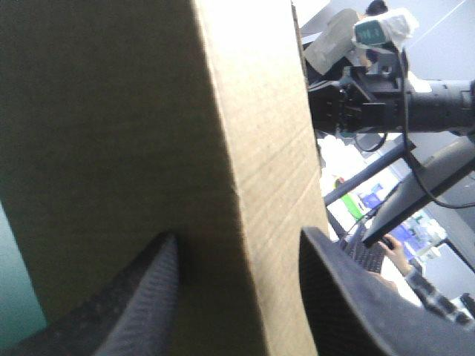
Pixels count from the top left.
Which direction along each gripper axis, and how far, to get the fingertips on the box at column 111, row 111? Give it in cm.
Expressed in the hand's own frame, the displacement to the box at column 111, row 111 is 3.9cm left, 4.6cm up and 1.0cm forward.

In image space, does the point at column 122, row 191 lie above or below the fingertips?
In the image, the point at column 122, row 191 is above the fingertips.

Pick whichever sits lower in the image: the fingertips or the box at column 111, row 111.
The fingertips are lower in the image.

